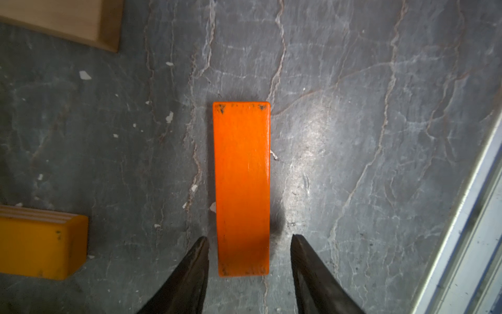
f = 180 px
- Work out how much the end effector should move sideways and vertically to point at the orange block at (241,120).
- left by 0.4 cm and up by 6.2 cm
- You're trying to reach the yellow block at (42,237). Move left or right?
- left
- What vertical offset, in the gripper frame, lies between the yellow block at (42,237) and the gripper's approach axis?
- up by 1.2 cm
